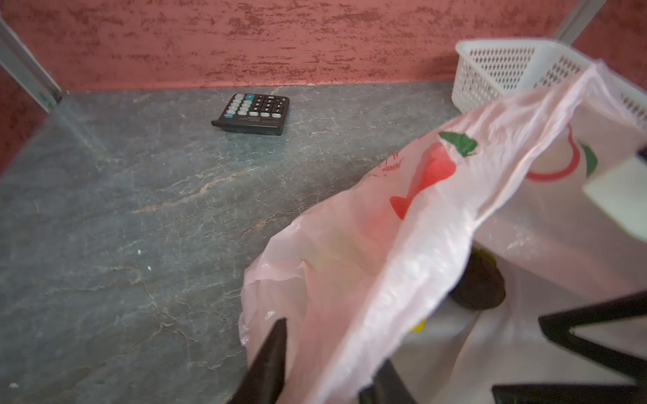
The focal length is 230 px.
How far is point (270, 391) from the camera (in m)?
0.065
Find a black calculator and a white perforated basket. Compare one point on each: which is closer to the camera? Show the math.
Black calculator: pixel (254, 112), depth ≈ 43.3 cm
White perforated basket: pixel (502, 66), depth ≈ 51.6 cm
Compare the depths: 43.3 < 51.6
Closer to the camera: black calculator
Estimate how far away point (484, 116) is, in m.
0.118
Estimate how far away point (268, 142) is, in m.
0.428
